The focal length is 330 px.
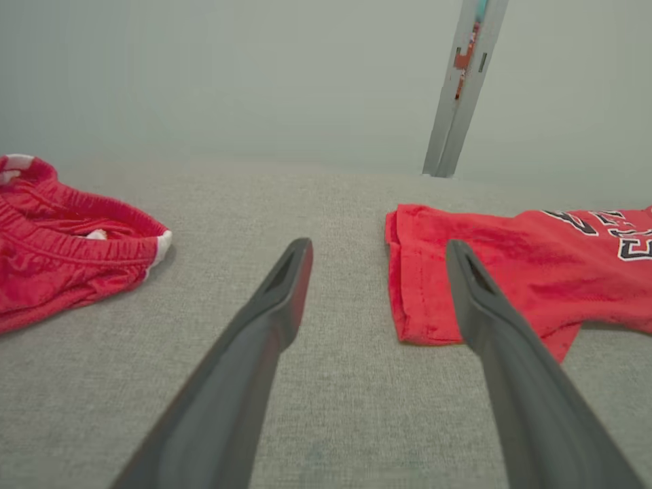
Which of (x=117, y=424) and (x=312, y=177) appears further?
(x=312, y=177)

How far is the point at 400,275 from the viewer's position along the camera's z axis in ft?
0.802

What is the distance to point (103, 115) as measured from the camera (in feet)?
2.290

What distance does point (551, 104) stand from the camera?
0.626 metres

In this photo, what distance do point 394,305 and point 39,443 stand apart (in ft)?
0.661

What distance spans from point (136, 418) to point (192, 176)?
26.4 cm

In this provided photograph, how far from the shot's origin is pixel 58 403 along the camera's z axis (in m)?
0.181

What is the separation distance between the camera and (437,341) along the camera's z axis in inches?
8.21

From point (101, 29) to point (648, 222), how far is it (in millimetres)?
897

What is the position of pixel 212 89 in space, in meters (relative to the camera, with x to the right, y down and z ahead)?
(-0.220, -0.301, 0.656)

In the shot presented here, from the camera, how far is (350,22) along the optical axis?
1.867 feet

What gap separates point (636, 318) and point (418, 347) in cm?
16.6

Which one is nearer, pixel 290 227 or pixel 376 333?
pixel 376 333

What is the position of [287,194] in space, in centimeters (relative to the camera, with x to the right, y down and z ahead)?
(-4.0, -5.3, 35.3)

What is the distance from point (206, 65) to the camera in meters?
0.630

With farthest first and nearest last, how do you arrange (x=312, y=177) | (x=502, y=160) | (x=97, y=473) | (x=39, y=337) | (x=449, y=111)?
1. (x=502, y=160)
2. (x=449, y=111)
3. (x=312, y=177)
4. (x=39, y=337)
5. (x=97, y=473)

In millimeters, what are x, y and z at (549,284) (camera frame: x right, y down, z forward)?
(163, 29, 226)

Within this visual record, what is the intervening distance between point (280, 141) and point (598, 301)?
2.057 feet

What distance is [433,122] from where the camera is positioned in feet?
2.185

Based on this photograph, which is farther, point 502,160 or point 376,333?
point 502,160

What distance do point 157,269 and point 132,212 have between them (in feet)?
0.182

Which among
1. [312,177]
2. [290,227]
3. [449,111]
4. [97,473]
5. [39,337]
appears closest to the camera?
[97,473]

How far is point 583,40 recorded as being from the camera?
552 mm
